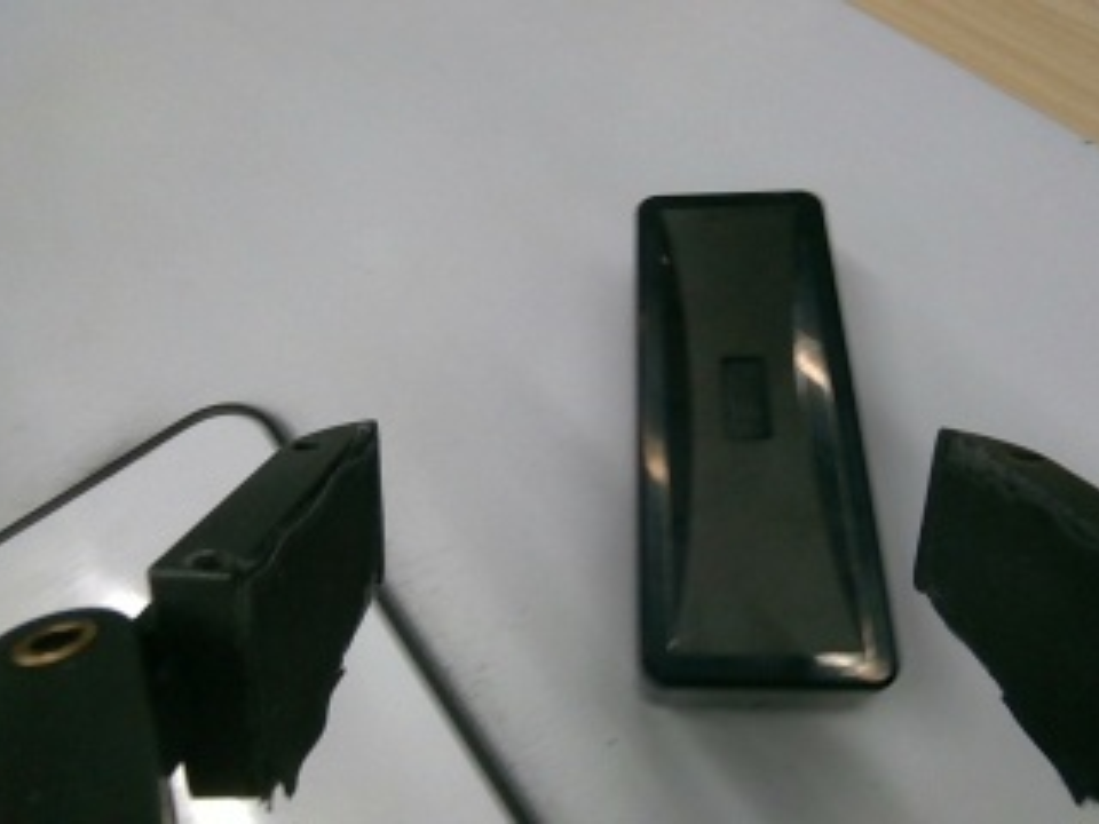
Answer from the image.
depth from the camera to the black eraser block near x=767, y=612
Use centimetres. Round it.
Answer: 15 centimetres
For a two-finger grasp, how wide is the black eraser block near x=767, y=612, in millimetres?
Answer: 48 millimetres
